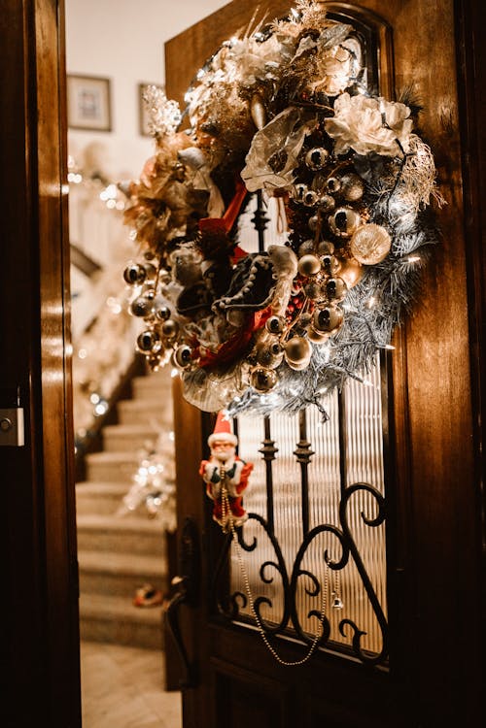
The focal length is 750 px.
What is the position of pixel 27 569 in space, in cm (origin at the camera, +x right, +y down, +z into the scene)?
(-46, 43, 159)

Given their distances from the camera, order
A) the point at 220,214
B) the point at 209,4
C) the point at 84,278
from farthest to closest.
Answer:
the point at 84,278 → the point at 209,4 → the point at 220,214

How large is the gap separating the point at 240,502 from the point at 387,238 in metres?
0.73

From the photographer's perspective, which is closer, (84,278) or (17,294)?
(17,294)

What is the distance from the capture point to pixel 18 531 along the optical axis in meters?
1.60

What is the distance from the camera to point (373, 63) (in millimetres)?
1505

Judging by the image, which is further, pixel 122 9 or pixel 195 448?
pixel 122 9

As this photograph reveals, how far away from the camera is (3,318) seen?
1617mm

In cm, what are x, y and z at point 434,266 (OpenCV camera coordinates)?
(35, -18, 139)

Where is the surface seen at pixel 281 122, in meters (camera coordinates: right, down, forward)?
(0.07, -0.44, 1.38)

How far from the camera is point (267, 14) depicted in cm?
171

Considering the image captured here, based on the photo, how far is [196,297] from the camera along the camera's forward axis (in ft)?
5.07

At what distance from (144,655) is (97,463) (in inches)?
55.3

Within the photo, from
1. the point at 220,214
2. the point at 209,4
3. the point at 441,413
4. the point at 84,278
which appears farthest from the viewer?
the point at 84,278

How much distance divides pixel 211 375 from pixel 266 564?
0.50 m

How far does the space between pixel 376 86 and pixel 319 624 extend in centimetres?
113

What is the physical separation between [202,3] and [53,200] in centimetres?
326

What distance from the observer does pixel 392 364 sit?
4.80 feet

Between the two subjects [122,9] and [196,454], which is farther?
[122,9]

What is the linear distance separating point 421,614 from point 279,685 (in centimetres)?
46

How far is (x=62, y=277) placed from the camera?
1654mm

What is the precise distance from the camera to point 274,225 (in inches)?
67.7

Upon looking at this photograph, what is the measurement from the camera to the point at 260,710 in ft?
5.80
